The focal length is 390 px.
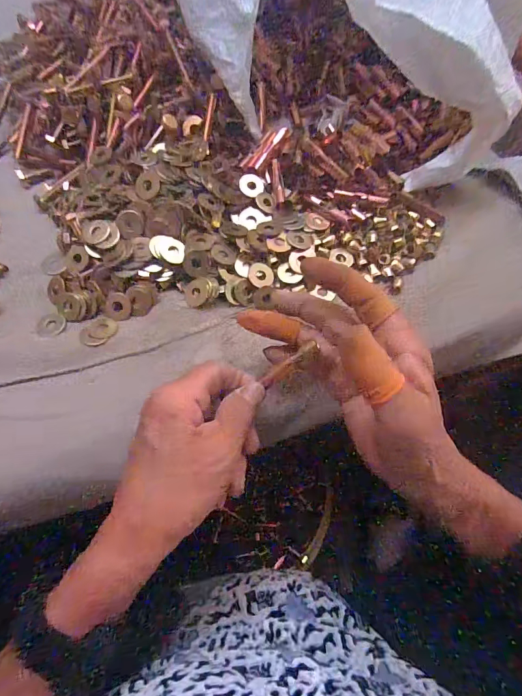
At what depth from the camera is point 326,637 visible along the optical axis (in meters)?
0.258

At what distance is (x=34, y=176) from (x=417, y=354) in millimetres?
365

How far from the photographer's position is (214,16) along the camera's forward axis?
1.037 feet

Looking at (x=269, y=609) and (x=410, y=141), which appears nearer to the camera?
(x=269, y=609)

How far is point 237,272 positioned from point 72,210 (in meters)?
0.144

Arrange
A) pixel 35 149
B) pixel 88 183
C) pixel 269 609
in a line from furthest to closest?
pixel 35 149, pixel 88 183, pixel 269 609

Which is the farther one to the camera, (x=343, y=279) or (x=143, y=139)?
(x=143, y=139)

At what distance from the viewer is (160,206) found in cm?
30.2

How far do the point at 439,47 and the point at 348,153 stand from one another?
0.089 m

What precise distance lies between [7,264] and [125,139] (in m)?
0.145

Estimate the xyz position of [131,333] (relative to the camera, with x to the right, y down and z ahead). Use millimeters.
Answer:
(-97, -11, 293)

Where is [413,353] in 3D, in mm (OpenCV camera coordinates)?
(81, 3, 207)

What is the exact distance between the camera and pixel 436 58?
28.4 cm

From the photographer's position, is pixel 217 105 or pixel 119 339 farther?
pixel 217 105

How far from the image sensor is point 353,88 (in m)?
0.373

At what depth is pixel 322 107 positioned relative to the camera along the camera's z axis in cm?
37.2

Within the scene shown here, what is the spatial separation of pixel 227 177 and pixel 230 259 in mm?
76

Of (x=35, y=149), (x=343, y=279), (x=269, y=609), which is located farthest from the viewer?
(x=35, y=149)

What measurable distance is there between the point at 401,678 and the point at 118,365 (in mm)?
278

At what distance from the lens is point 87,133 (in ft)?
1.135

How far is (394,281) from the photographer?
1.034ft

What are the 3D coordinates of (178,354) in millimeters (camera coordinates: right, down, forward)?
(-61, 5, 286)

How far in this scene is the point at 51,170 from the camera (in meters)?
0.362
